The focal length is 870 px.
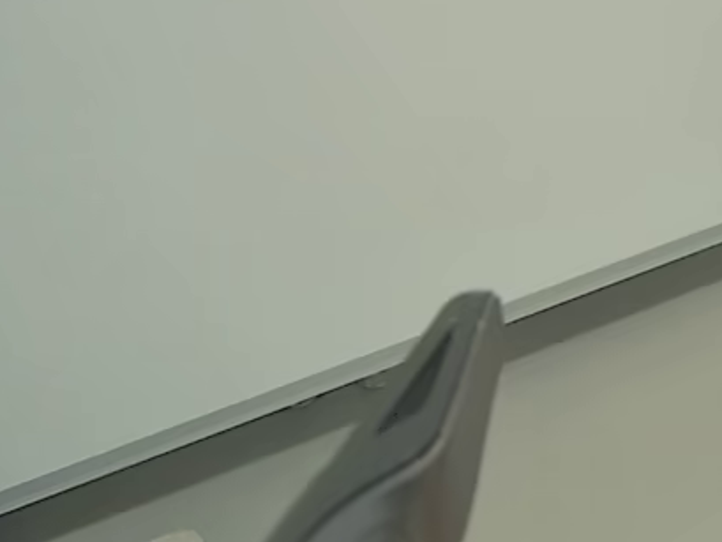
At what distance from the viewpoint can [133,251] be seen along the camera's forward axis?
65.5cm

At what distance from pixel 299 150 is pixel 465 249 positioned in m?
0.148

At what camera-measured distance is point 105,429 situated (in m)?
0.734

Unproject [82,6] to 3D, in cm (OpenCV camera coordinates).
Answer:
(-15.4, -15.3, 56.7)

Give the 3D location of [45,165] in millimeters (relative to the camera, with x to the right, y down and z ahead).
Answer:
(-186, -65, 615)

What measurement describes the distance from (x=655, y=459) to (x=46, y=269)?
442mm

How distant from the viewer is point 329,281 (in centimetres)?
68.8

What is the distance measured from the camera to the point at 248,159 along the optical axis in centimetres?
62.8

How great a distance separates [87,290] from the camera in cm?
66.7

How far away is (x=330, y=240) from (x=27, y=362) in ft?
0.722

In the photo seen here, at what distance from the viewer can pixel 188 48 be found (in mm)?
585

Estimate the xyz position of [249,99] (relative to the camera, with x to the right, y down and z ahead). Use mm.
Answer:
(-67, -111, 606)

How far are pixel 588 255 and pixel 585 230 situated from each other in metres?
0.024

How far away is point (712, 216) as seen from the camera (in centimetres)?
70.3

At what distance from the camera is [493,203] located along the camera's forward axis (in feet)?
2.193

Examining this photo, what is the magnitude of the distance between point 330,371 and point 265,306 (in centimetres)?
8.1

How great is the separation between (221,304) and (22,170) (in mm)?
153

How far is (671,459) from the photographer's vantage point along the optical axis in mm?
626
